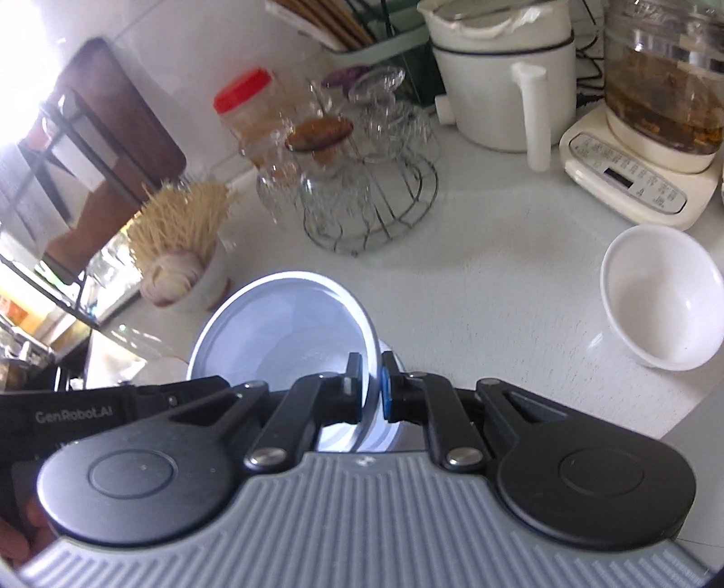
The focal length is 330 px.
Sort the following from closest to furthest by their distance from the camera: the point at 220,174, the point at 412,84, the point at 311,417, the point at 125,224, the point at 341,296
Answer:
the point at 311,417 → the point at 341,296 → the point at 412,84 → the point at 125,224 → the point at 220,174

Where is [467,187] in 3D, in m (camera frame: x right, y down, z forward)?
(0.110, -0.099, 0.349)

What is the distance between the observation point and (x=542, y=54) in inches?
9.26

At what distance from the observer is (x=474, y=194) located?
0.341 m

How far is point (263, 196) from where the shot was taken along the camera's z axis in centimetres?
33.7

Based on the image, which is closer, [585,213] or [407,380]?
[407,380]

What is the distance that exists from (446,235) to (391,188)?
3.94 inches

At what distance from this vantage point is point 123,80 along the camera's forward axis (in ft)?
1.099

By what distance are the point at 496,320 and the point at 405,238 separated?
129mm

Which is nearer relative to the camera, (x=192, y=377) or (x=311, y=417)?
(x=311, y=417)

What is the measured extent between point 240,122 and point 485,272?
0.374 meters

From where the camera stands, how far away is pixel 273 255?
403 mm

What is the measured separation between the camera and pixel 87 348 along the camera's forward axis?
503 mm

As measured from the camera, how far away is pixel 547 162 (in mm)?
292

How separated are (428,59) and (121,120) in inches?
17.88

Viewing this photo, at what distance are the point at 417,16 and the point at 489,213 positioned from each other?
1.010 ft

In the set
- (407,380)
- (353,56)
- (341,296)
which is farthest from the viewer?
(353,56)

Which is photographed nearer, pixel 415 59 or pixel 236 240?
pixel 415 59

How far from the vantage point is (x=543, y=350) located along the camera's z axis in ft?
0.755

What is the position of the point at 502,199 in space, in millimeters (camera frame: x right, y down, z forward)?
(141, -80, 323)

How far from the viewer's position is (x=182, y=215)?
0.355m

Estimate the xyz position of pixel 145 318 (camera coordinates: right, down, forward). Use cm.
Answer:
(-35.5, 6.7, 45.0)

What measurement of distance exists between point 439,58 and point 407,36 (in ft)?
0.276
